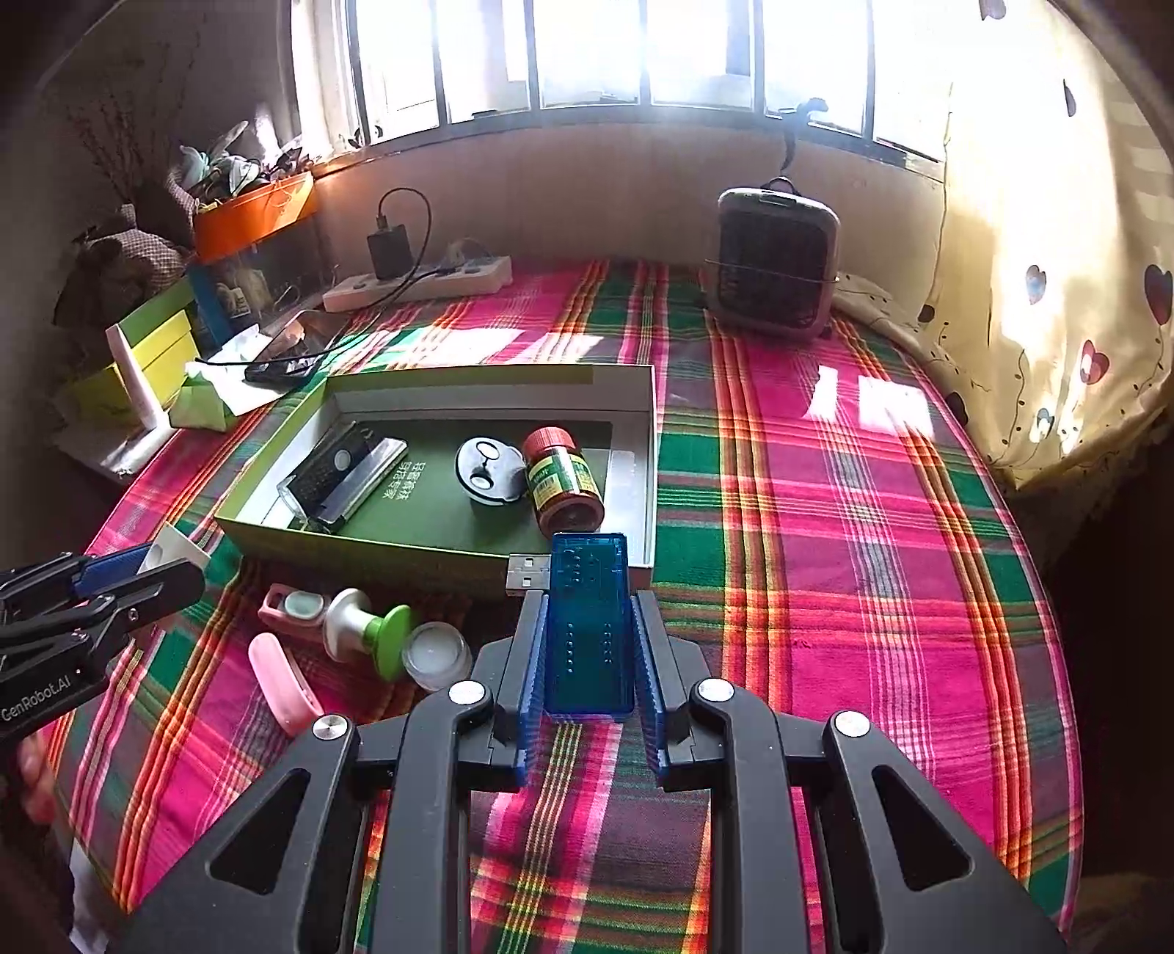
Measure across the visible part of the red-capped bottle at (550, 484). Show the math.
Physical span ≈ 3.0 cm
Edge pixels: (528, 490), (591, 473)
Apparent span = √((591 − 528)² + (490 − 473)²) = 65 px
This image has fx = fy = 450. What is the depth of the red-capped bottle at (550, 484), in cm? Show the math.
Depth = focal length × physical span / apparent span = 450 × 3.0 / 65 = 20.8 cm
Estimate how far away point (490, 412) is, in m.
0.30
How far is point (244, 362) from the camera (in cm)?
32.8
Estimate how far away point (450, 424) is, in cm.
29.4
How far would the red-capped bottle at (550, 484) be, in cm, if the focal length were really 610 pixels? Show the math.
Depth = focal length × physical span / apparent span = 610 × 3.0 / 65 = 28.2 cm
